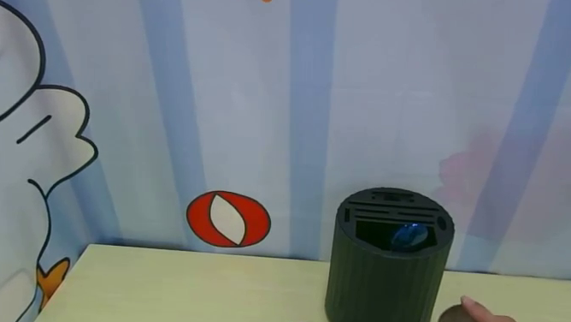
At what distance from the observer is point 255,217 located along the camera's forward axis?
0.726 metres

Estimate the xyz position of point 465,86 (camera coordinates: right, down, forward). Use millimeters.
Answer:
(227, -103, 561)

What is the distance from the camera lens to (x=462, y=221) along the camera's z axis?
2.258 feet

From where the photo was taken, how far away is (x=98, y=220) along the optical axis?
782 mm

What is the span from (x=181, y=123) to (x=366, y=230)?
30.9 cm

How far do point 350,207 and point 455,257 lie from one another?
285mm

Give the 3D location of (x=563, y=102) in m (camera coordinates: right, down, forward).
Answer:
(0.354, -0.081, 0.563)

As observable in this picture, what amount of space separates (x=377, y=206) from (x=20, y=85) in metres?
0.506

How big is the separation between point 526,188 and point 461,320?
306 millimetres

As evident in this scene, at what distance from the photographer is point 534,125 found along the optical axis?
1.903 ft

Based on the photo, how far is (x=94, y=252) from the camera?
767 millimetres

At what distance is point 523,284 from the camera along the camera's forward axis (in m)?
0.722

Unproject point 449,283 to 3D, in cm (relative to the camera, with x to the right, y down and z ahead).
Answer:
(27.5, 22.7, 73.3)

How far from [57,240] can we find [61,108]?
0.237 m

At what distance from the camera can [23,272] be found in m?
0.612

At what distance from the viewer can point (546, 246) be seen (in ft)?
2.278

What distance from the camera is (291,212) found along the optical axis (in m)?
0.707

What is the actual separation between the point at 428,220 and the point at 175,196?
39.7 centimetres
